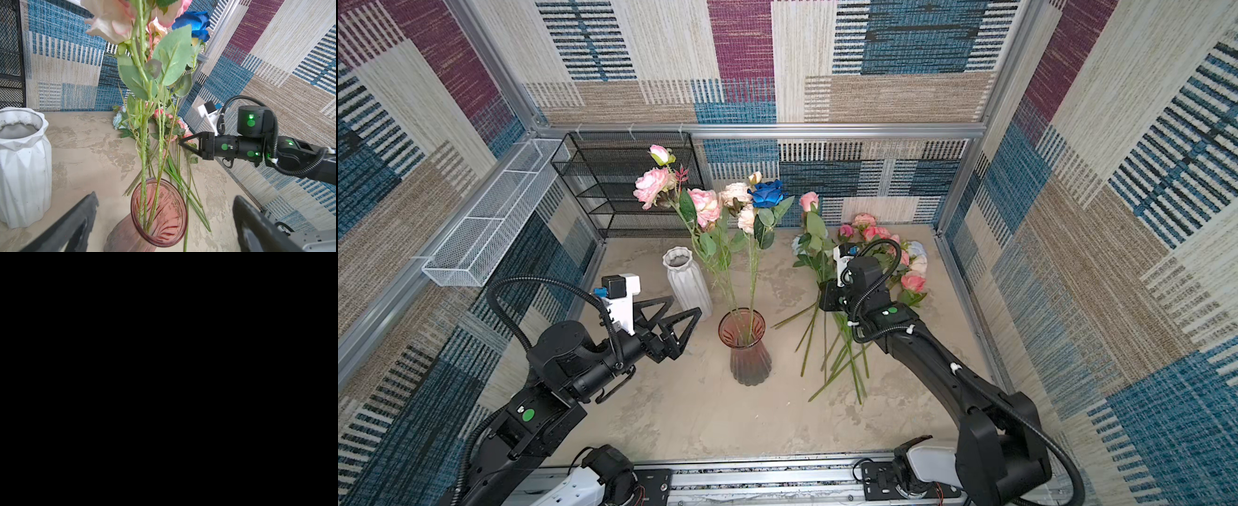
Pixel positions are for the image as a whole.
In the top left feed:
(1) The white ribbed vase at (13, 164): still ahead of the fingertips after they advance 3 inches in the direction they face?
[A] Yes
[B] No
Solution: [A]
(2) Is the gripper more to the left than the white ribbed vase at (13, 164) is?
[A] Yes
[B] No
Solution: [B]
